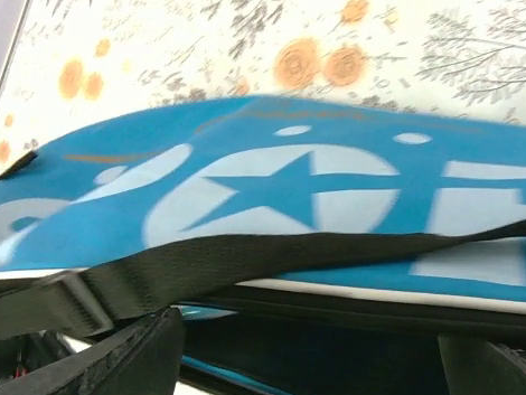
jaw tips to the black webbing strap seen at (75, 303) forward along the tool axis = 1.3 centimeters
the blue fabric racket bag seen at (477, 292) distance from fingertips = 5.2 centimeters
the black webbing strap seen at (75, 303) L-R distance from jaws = left 8.2 centimeters
